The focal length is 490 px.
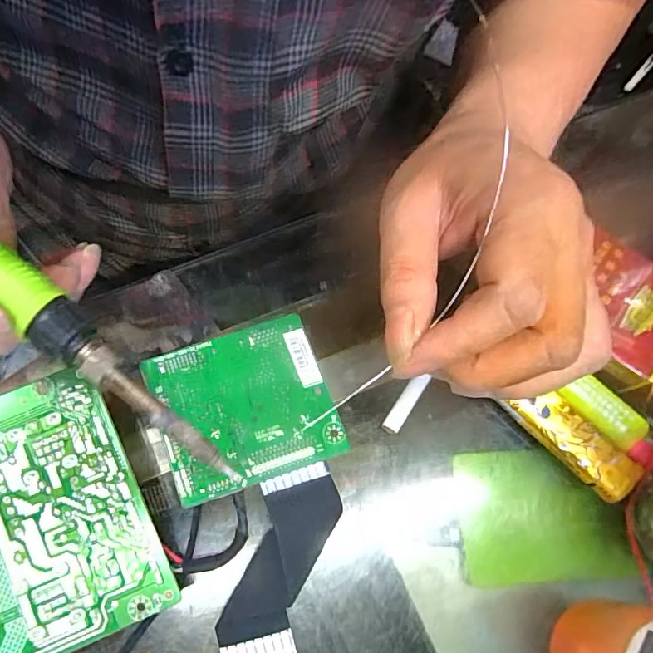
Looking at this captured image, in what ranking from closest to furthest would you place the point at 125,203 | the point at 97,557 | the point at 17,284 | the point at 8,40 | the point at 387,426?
the point at 17,284, the point at 97,557, the point at 387,426, the point at 8,40, the point at 125,203

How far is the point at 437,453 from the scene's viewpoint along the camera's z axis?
24.5cm

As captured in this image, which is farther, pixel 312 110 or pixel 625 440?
pixel 312 110

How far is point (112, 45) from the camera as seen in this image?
0.876ft

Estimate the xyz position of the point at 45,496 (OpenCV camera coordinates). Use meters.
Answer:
(-0.119, 0.072, 0.187)

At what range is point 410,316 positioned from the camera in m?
0.193

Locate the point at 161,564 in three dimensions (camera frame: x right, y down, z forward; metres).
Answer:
(-0.069, 0.100, 0.187)

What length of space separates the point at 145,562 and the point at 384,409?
13.3 cm

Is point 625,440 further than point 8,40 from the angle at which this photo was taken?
No

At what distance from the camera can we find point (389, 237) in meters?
0.214

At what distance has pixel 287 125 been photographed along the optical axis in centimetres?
28.8

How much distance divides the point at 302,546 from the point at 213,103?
0.733 feet

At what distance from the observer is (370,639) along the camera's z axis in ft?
0.685

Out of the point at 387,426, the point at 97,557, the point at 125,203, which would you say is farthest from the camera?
the point at 125,203

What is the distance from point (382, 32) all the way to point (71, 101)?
0.176 meters

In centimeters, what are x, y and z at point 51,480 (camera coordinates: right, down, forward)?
(-11.7, 6.5, 18.9)

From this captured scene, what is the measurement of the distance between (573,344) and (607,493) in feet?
0.341

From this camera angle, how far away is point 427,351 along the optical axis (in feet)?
0.611

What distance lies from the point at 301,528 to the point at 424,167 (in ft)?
0.524

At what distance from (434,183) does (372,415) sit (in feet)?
0.350

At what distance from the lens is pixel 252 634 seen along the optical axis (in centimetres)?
19.2

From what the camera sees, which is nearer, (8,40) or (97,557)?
(97,557)

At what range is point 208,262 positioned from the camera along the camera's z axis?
0.403 meters
